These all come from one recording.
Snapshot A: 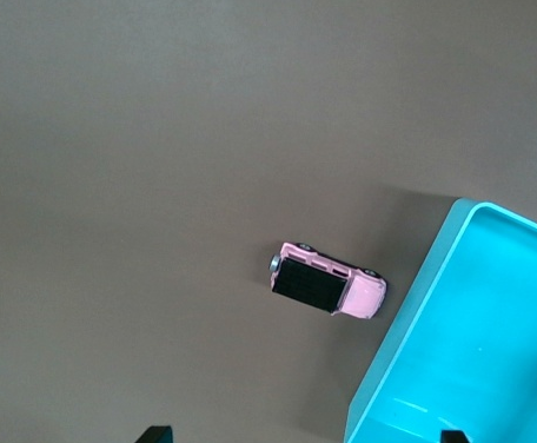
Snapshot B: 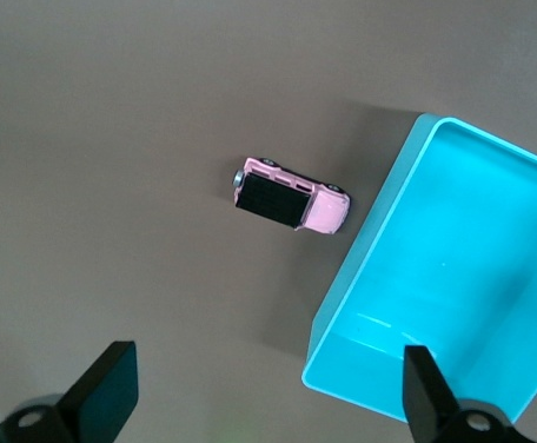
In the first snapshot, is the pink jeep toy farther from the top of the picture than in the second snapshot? Yes
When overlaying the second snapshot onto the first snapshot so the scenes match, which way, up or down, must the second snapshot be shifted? Down
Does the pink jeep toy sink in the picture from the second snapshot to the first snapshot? Yes
